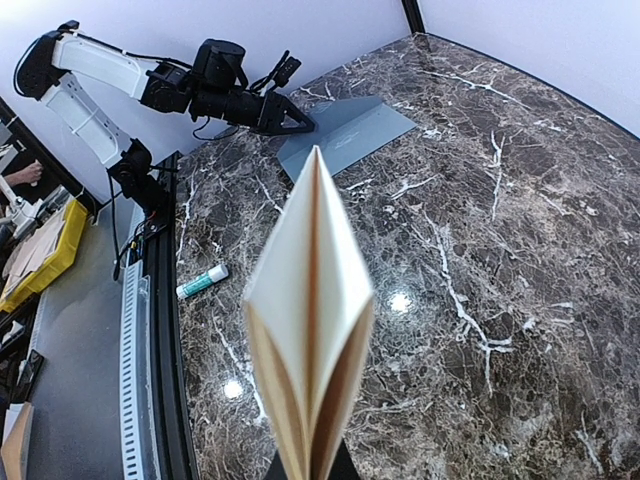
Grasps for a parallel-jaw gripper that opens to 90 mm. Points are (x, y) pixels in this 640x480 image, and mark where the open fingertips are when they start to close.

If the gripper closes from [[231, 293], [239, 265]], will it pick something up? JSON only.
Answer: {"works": false, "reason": "misses"}

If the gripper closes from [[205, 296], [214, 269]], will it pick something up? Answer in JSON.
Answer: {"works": true}

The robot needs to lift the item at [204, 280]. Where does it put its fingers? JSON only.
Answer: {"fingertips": [[199, 272], [201, 303]]}

